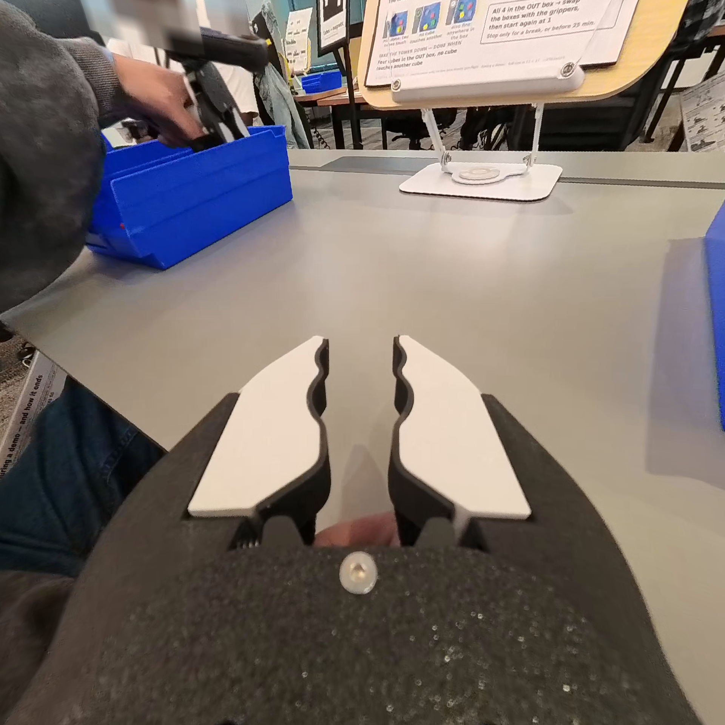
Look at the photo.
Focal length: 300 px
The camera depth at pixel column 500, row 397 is 7.7 inches.
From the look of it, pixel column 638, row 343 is 8.5 inches from the camera.
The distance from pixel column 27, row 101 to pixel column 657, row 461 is 21.6 inches.
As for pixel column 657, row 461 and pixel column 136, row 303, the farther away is pixel column 136, row 303.
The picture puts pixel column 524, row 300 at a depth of 10.4 inches.
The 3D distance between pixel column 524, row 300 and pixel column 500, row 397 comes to 4.5 inches.
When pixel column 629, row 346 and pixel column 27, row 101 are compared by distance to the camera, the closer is pixel column 629, row 346.
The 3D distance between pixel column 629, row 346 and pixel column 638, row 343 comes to 0.3 inches.
